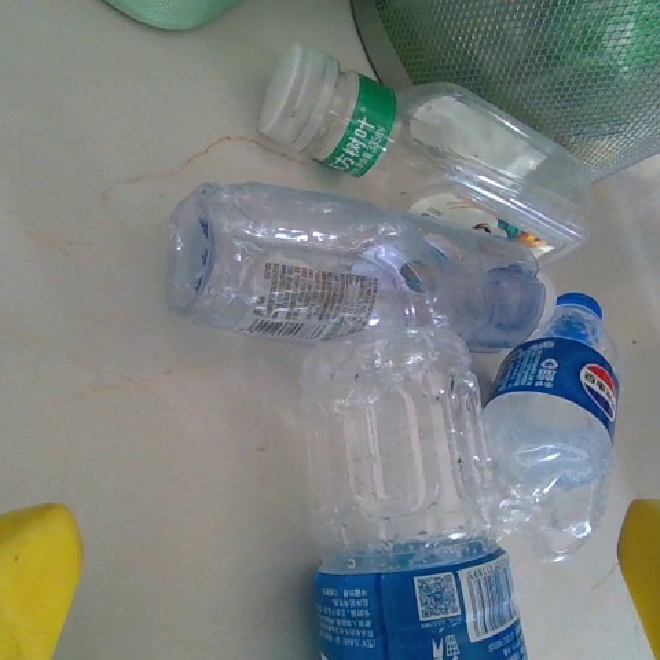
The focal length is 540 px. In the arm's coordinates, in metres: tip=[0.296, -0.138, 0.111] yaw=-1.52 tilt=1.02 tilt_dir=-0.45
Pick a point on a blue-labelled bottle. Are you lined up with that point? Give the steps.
Blue-labelled bottle: at (413, 578)
Going straight down, the gripper lands at: (158, 541)
Gap right in the picture: about 0.057 m
Gap up in the picture: about -0.011 m
Picture right, in the arm's axes = (cos(yaw), sin(yaw)) = (cos(-1.52), sin(-1.52)) = (0.051, -0.999)
Picture up, in the arm's axes = (-sin(yaw), cos(yaw)) = (0.999, 0.051)
Move = gap right * picture right + gap up * picture up = 0.057 * (0.051, -0.999) + (-0.011) * (0.999, 0.051) = (-0.008, -0.058) m
New position = tip + move = (0.296, -0.138) + (-0.008, -0.058) = (0.288, -0.196) m
Length of the move = sqrt((-0.008)^2 + (-0.058)^2) = 0.059 m
Lined up (within 0.02 m)? 0.059 >= 0.02, so no
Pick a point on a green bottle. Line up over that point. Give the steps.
Green bottle: at (178, 19)
Going straight down, the gripper lands at: (158, 541)
Gap right in the picture: about -0.021 m (measured in the arm's xy plane; from this camera angle, the point appears right of the landing spot)
Gap up in the picture: about 0.196 m
Picture right, in the arm's axes = (cos(yaw), sin(yaw)) = (cos(-1.52), sin(-1.52)) = (0.051, -0.999)
Picture up, in the arm's axes = (-sin(yaw), cos(yaw)) = (0.999, 0.051)
Move = gap right * picture right + gap up * picture up = -0.021 * (0.051, -0.999) + 0.196 * (0.999, 0.051) = (0.195, 0.031) m
New position = tip + move = (0.296, -0.138) + (0.195, 0.031) = (0.491, -0.107) m
Length of the move = sqrt(0.195^2 + 0.031^2) = 0.197 m
Lined up before moving (within 0.02 m)? 0.197 >= 0.02, so no
